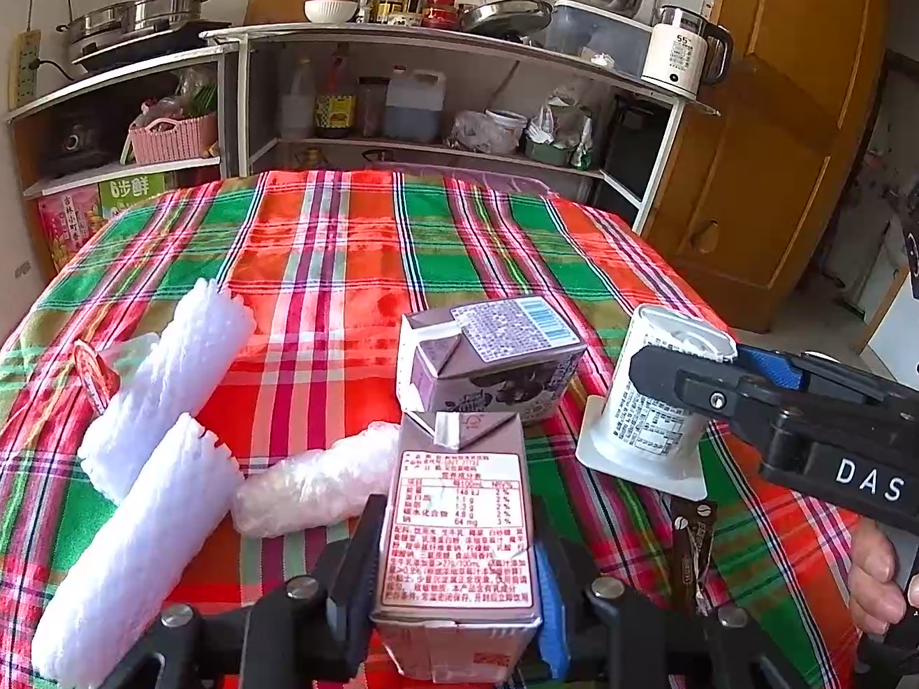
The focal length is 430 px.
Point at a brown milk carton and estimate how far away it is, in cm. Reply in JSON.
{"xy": [457, 602], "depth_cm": 8.5}
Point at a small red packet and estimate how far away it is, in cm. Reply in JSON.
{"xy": [100, 378], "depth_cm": 13.8}
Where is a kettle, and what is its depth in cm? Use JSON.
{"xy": [674, 70], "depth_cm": 67.9}
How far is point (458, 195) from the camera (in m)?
0.396
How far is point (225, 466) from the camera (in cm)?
13.8
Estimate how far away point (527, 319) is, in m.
0.177
